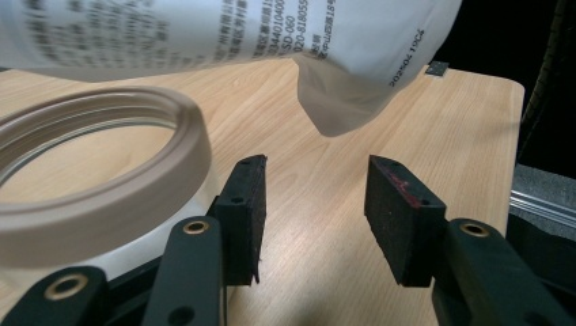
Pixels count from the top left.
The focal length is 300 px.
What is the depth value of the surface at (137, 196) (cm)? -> 7.8
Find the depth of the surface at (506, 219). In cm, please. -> 18.3
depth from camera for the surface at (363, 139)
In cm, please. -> 25.6
